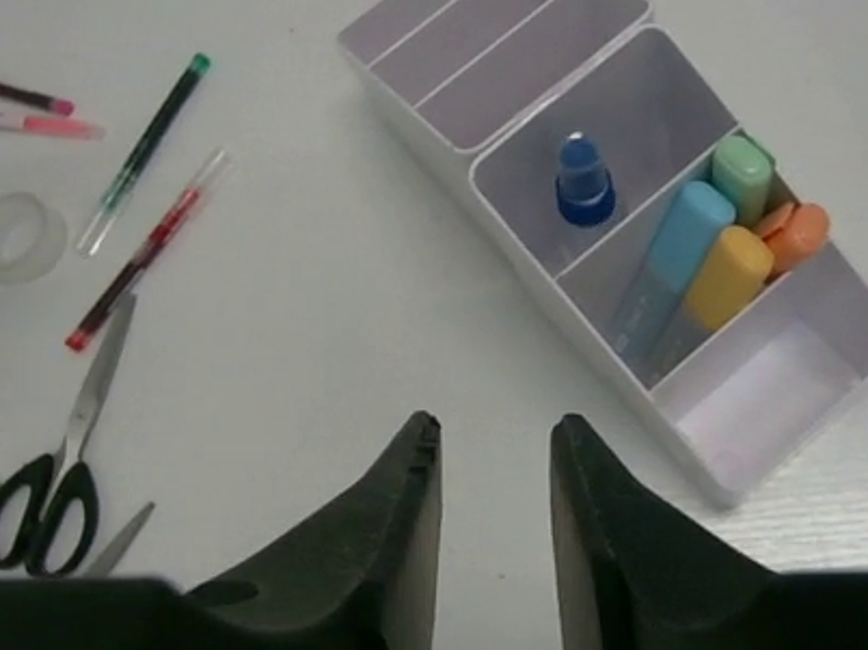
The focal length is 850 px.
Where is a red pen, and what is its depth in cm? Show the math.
Location: (191, 195)
Endpoints: (71, 349), (226, 152)
Size in pixels = sqrt((226 - 71)^2 + (349 - 152)^2) = 251 px
Physical size: about 14.1 cm
Depth = focal length * physical size / size in pixels = 850 * 14.1 / 251 = 47.7 cm
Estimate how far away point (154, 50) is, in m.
0.537
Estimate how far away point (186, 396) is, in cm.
45.1
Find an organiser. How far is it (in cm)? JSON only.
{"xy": [499, 55], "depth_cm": 35.7}
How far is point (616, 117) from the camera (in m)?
0.346
